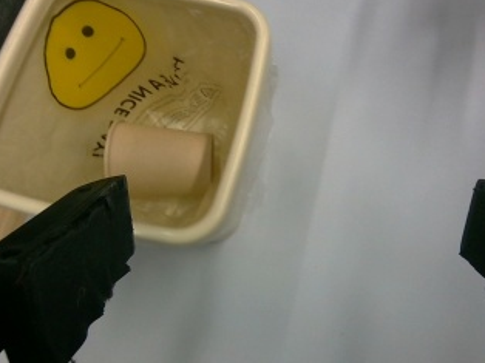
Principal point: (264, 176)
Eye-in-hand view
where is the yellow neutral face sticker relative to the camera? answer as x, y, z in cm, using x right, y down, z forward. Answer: [-12.8, -10.3, 25.3]
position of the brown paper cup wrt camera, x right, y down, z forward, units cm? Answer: [-8.5, -1.8, 26.8]
